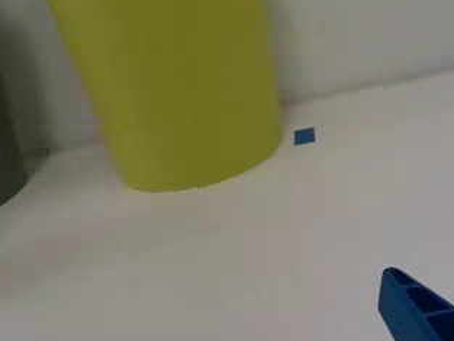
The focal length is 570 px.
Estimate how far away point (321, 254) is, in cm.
32.7
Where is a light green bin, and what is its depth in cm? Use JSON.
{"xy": [167, 19], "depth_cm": 42.5}
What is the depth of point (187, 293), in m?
0.326
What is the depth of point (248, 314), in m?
0.293
